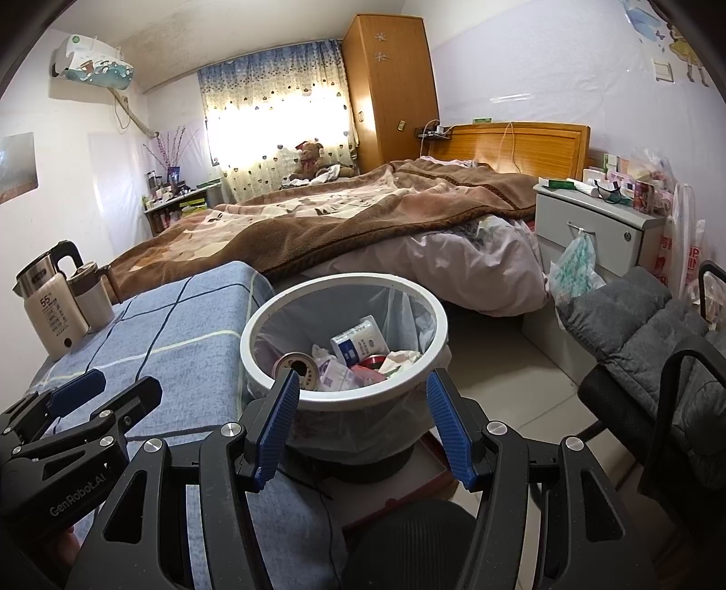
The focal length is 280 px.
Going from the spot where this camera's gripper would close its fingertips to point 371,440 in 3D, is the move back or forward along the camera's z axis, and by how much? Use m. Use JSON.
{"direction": "forward", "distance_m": 0.136}

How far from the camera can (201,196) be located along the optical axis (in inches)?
85.70

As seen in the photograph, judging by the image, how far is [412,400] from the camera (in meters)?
0.267

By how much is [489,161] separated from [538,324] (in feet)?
3.355

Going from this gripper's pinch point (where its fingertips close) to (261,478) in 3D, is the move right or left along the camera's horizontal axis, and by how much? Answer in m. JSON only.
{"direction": "left", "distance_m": 0.029}

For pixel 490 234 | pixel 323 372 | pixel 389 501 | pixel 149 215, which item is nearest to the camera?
pixel 323 372

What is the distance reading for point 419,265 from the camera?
28.79 inches

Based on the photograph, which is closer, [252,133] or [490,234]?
[490,234]

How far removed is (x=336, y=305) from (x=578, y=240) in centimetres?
66.7

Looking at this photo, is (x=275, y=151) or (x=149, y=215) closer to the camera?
(x=149, y=215)

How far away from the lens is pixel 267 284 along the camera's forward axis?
24.70 inches

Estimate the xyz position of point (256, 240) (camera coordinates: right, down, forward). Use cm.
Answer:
(-28.6, -17.9, 71.5)

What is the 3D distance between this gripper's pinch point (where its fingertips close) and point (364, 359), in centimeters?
24.7

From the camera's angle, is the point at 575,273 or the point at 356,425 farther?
the point at 575,273

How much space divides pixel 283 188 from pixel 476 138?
173.9 centimetres

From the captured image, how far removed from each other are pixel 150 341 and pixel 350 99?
9.183 feet

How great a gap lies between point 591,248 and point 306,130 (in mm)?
2717

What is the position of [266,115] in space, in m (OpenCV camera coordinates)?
(-0.952, -1.900, 2.214)

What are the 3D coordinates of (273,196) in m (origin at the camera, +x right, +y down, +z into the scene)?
(-0.608, -0.755, 1.771)

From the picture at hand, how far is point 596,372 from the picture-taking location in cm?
31.0

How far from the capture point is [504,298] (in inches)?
30.44

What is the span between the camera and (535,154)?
3.245ft

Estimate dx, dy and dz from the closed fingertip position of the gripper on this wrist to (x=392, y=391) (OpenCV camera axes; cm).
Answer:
(2.6, 3.7, 10.1)

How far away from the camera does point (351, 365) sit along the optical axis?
36.9cm

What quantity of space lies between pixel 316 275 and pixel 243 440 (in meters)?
0.647

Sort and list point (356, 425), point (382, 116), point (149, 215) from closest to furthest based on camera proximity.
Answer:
point (356, 425), point (382, 116), point (149, 215)

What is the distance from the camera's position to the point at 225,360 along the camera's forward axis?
28.6 centimetres
